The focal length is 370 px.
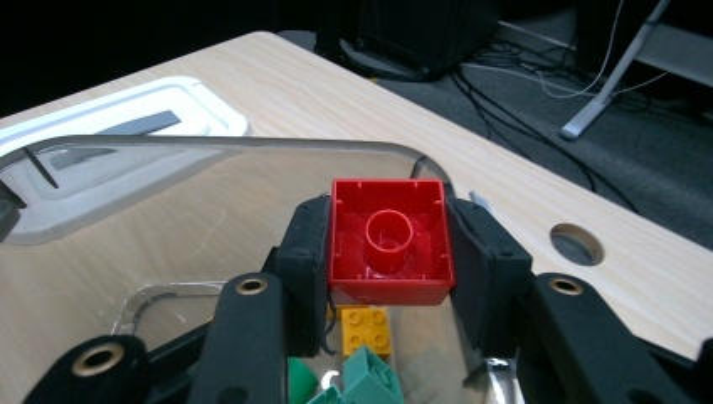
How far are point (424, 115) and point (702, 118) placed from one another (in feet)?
6.676

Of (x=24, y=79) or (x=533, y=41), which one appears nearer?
(x=24, y=79)

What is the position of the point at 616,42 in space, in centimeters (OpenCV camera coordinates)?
(121.5, -74.0, 169.1)

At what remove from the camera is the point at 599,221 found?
0.368m

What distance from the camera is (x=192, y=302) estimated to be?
27.5cm

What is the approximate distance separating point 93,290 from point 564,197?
44.1cm

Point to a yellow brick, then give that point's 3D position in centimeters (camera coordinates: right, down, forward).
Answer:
(365,330), at (0.7, 8.9, 25.1)

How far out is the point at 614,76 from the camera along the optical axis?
159.9cm

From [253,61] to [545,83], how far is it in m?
1.783

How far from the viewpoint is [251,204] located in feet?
0.790

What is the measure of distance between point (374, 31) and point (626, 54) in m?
1.099

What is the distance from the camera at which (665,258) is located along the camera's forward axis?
1.123ft

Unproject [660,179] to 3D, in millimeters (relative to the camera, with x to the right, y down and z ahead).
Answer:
(1190, -87, 1418)

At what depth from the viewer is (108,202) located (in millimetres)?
227

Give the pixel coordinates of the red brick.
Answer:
(387, 241)

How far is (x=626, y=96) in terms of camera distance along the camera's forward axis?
1800 millimetres

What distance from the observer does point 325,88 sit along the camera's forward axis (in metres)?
0.495

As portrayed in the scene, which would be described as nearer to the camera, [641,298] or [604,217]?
[641,298]

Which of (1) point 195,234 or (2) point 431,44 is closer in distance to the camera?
(1) point 195,234
